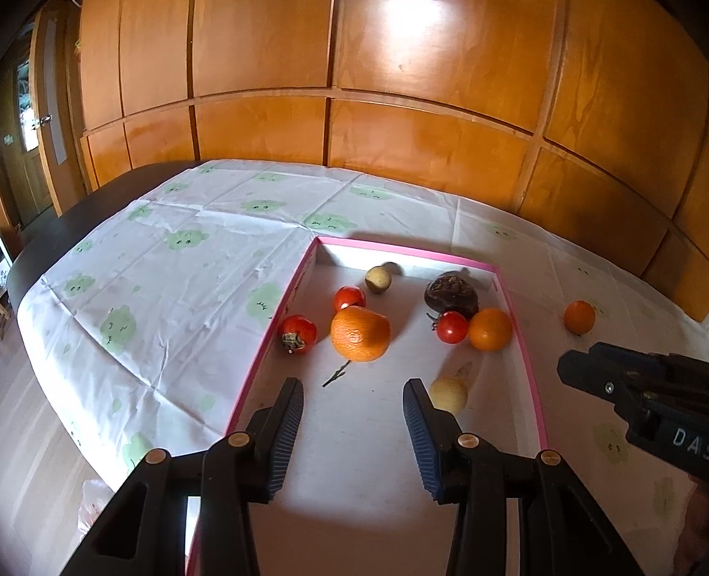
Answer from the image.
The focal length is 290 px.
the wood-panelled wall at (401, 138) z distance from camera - 18.5 in
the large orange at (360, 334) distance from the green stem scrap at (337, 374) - 1.4 in
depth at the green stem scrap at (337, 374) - 7.6 in
